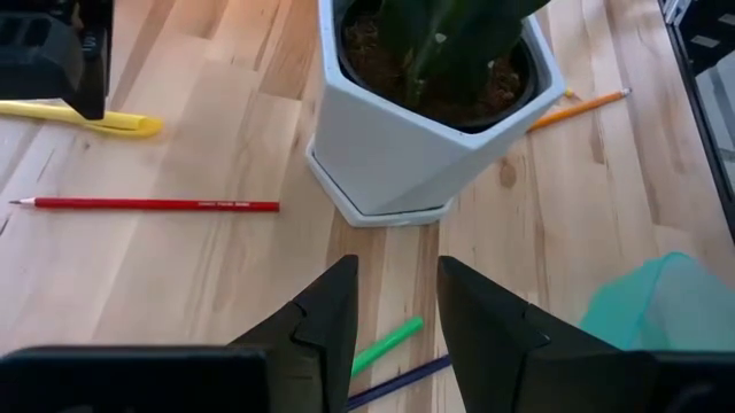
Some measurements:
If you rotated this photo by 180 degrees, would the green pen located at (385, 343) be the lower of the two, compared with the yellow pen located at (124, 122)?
No.
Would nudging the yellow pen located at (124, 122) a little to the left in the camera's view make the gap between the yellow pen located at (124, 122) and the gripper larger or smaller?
Larger.
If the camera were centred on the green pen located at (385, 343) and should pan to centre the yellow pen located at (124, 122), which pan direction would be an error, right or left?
Right.
